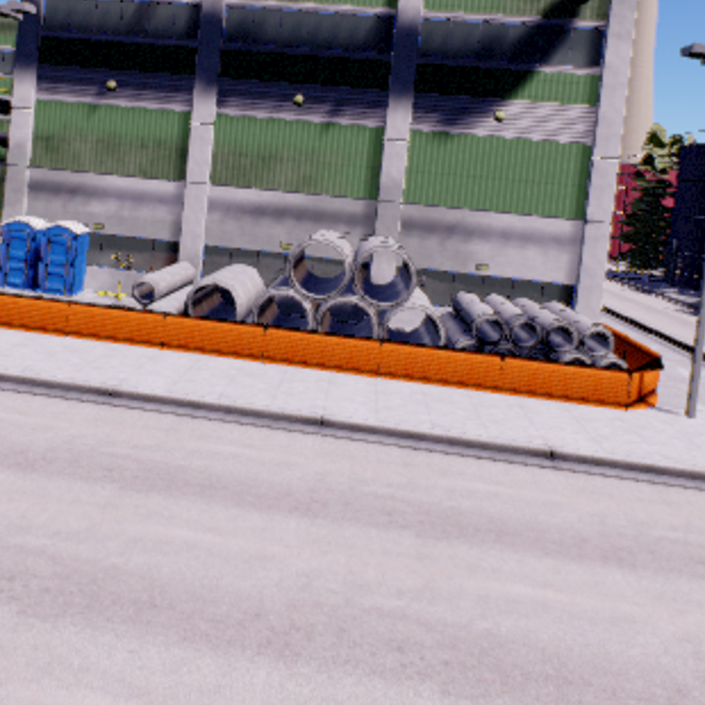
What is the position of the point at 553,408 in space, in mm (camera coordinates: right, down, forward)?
(5175, 1244, 20752)

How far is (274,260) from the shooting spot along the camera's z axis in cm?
3008

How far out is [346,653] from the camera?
947 cm

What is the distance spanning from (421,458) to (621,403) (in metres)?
7.74

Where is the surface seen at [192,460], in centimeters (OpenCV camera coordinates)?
(-314, 198, 1435)

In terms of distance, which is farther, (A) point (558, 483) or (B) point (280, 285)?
(B) point (280, 285)

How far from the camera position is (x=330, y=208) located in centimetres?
2946

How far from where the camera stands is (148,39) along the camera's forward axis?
2795 centimetres

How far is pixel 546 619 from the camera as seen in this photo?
11.0 metres

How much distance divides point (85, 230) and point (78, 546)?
20.8 m

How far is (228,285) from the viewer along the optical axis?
962 inches

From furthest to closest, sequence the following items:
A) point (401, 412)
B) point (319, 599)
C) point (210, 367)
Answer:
point (210, 367)
point (401, 412)
point (319, 599)

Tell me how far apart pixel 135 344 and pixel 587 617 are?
1444cm

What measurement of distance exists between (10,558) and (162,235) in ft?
70.2

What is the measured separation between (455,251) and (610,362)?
284 inches

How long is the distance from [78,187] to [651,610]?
2591 cm

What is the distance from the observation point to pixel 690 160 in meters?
64.7

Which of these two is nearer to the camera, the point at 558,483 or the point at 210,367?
the point at 558,483

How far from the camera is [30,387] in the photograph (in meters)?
16.9

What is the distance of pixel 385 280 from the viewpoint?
98.1ft

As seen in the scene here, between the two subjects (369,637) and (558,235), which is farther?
(558,235)

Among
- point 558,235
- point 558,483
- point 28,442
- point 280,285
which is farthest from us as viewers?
point 558,235

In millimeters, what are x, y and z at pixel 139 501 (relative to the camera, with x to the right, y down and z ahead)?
(-3570, 2383, 12355)
